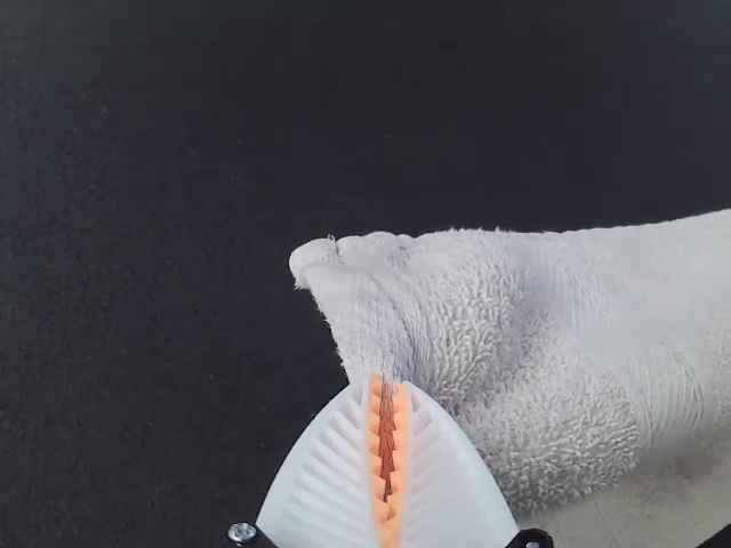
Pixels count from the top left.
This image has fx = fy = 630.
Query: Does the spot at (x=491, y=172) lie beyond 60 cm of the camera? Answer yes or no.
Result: no
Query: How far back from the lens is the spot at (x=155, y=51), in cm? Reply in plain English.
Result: The z-distance from the camera to the spot at (x=155, y=51) is 26 cm.
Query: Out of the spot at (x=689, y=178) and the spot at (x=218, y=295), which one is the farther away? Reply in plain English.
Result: Depth comparison of the spot at (x=689, y=178) and the spot at (x=218, y=295): the farther is the spot at (x=689, y=178).
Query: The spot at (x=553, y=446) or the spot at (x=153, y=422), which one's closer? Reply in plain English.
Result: Checking the spot at (x=153, y=422) against the spot at (x=553, y=446), the one with less depth is the spot at (x=553, y=446).
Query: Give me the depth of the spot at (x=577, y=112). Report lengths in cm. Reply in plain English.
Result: The spot at (x=577, y=112) appears at a camera distance of 27 cm.
